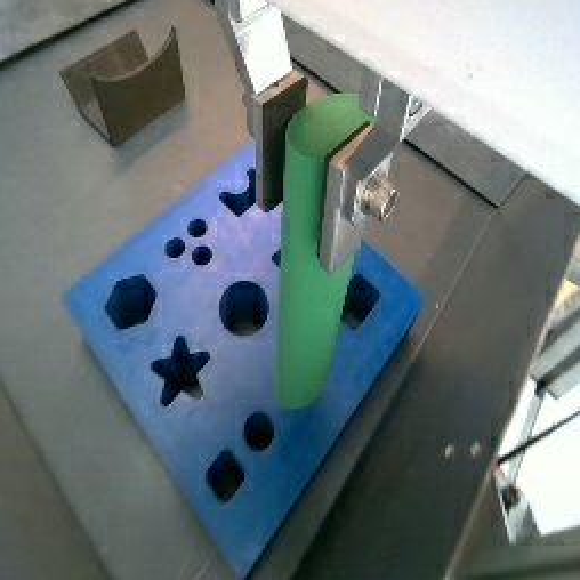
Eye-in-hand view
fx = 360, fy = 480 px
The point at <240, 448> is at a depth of 258 mm.
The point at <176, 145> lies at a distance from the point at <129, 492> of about 324 mm.
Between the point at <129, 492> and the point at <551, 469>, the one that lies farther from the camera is the point at <551, 469>.
